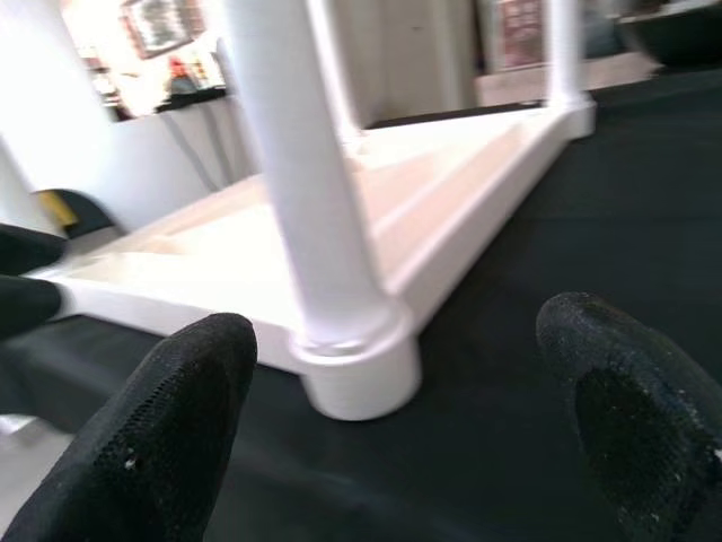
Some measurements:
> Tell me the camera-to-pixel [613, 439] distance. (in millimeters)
approx. 73 mm
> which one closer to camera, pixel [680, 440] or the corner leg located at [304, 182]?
pixel [680, 440]
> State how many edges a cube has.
A cube has twelve edges.
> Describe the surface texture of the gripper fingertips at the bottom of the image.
The fingertips have a rough, finely grained black surface with a few pale specks on it.
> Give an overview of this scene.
A white shelf-like frame with round upright posts stands on a dark surface, seen from close up and low down. Black gripper fingers reach in from the edges of the view. The background is bright and blurry, with a framed picture near the top left.
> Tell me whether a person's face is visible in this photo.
No, no face is visible in the photo.
